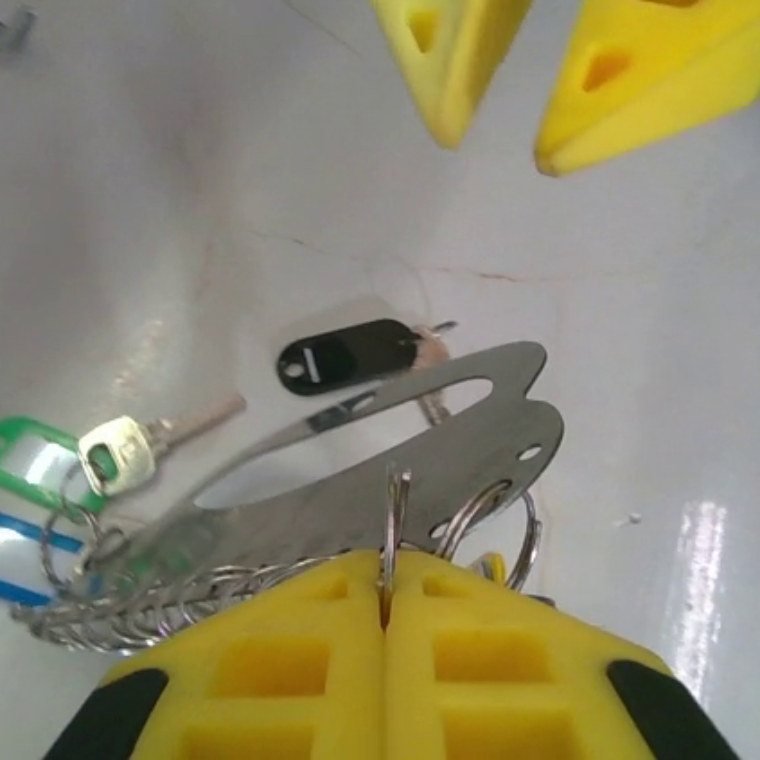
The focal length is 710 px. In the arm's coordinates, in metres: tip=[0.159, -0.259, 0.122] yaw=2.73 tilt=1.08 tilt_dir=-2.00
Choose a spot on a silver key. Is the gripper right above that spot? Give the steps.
Silver key: pixel (137, 446)
Where the gripper would land: (374, 714)
Error right in the picture: about -0.074 m
Error up in the picture: about 0.076 m
Picture right, in the arm's axes = (cos(yaw), sin(yaw)) = (cos(2.73), sin(2.73)) = (-0.916, 0.400)
Picture up, in the arm's axes = (-sin(yaw), cos(yaw)) = (-0.400, -0.916)
Move = error right * picture right + error up * picture up = -0.074 * (-0.916, 0.400) + 0.076 * (-0.400, -0.916) = (0.037, -0.099) m
Goal = tip + move = (0.159, -0.259) + (0.037, -0.099) = (0.196, -0.358) m
Distance to move = sqrt(0.037^2 + (-0.099)^2) = 0.106 m
Lined up (within 0.02 m)? 0.106 >= 0.02, so no
